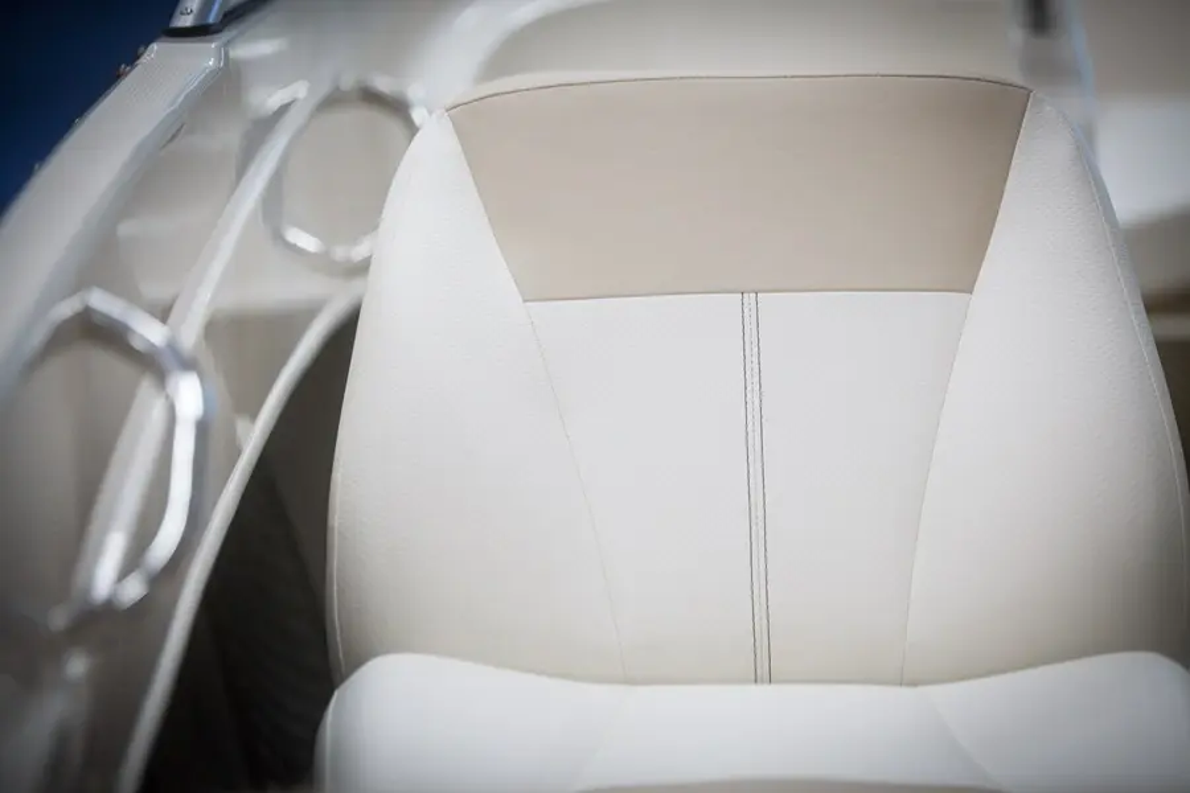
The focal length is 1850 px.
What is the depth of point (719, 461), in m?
1.13
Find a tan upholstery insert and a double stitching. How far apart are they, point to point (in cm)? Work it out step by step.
Tan upholstery insert: pixel (739, 183), depth ≈ 114.1 cm
Double stitching: pixel (756, 485), depth ≈ 112.6 cm
Gap across the image ≈ 18.6 cm
Depth gap = 114.1 - 112.6 = 1.5 cm
Total distance = √(gap across the image² + depth gap²) = √(18.6² + 1.5²) = 18.7 cm
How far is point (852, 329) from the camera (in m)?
1.14
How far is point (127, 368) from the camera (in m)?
1.04
